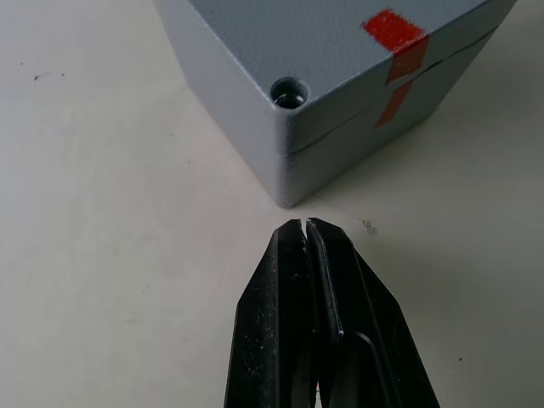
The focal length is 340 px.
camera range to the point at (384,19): 8 centimetres
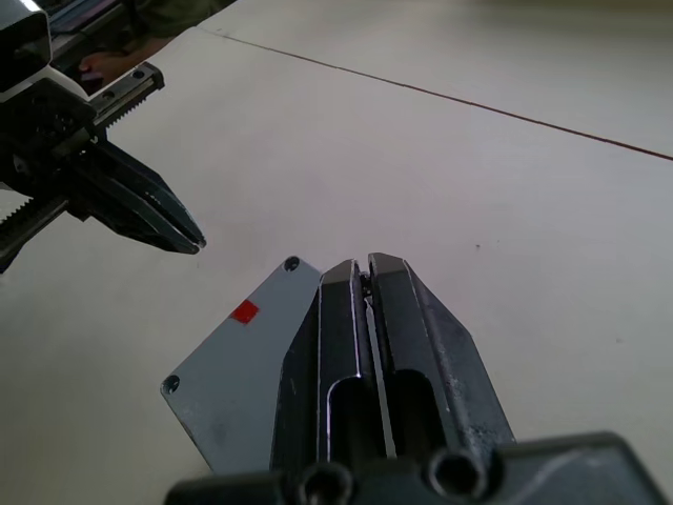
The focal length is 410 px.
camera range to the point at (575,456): 5 centimetres
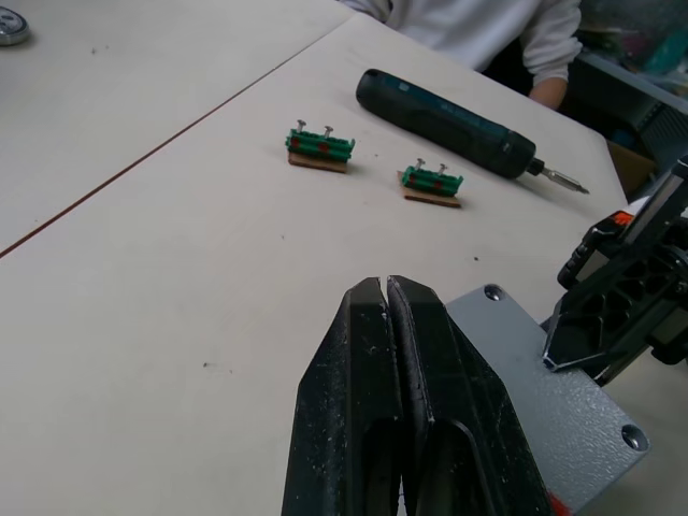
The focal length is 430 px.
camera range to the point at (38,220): 19 centimetres
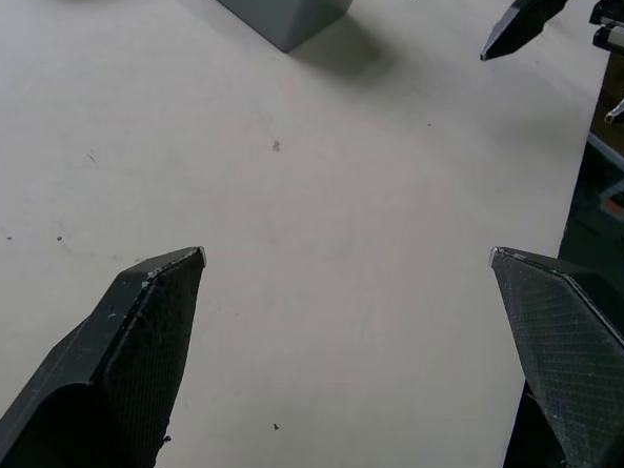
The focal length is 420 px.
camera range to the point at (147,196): 15 centimetres
